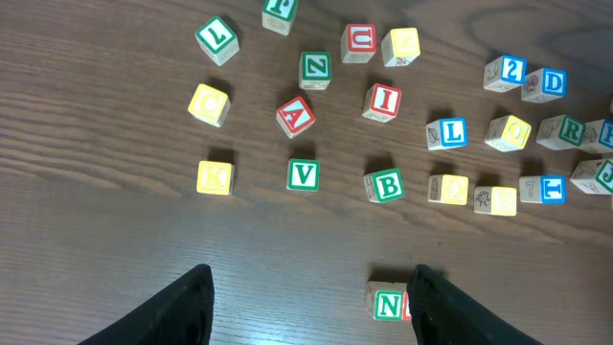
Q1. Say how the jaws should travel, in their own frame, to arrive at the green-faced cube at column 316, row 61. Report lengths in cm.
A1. 0.8 right, 3.4 up and 26.2 forward

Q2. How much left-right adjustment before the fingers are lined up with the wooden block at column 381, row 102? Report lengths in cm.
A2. 7.6 right

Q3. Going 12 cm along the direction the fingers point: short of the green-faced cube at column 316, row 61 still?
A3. yes

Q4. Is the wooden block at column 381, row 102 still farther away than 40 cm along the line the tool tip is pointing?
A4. no

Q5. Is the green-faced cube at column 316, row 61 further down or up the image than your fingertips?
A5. up

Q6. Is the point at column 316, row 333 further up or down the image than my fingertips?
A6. down

